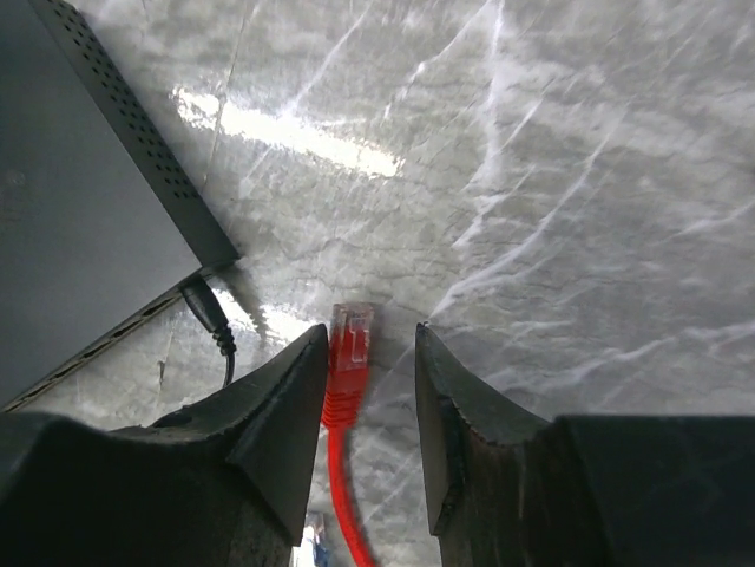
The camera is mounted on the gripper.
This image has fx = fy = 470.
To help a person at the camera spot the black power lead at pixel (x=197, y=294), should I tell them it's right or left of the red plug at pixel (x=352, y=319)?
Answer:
left
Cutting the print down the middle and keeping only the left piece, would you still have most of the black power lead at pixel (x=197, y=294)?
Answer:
yes
